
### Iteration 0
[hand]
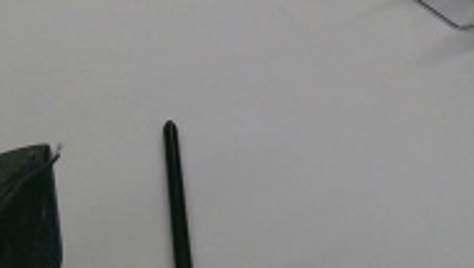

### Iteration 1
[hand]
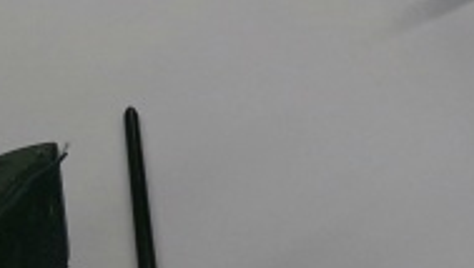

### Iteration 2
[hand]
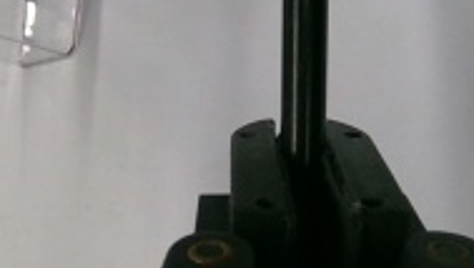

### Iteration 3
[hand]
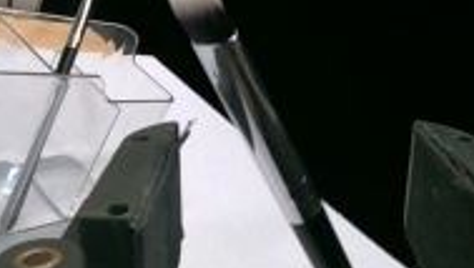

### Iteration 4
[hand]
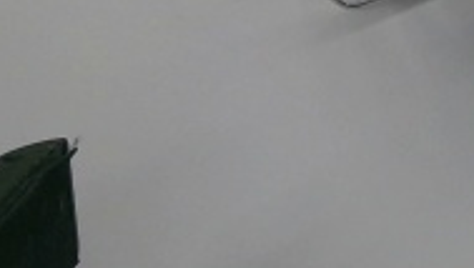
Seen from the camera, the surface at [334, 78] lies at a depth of 28 centimetres.
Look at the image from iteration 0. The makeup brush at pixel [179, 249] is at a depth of 22 centimetres.
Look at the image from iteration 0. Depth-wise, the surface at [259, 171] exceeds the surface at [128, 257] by 4 centimetres.
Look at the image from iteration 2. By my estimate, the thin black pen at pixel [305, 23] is 8 centimetres from the camera.
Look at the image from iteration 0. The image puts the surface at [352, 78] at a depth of 31 centimetres.
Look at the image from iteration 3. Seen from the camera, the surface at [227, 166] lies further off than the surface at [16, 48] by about 21 centimetres.
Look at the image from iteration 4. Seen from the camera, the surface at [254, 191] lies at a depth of 22 centimetres.
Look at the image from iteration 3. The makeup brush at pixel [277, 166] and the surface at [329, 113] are 104 centimetres apart.
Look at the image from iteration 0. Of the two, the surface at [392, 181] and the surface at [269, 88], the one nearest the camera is the surface at [392, 181].
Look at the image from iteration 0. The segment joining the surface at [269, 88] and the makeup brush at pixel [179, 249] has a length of 12 centimetres.
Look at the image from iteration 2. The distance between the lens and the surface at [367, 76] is 17 centimetres.
